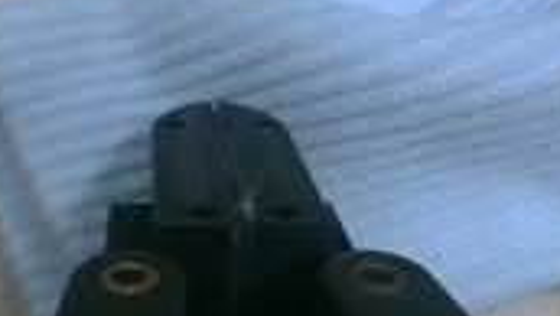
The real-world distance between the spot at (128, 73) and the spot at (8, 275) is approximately 1.5 in.
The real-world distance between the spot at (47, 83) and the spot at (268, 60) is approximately 1.3 in.
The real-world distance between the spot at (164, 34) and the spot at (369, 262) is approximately 1.9 in.
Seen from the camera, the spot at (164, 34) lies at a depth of 4.2 in.
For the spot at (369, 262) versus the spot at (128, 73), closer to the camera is the spot at (369, 262).
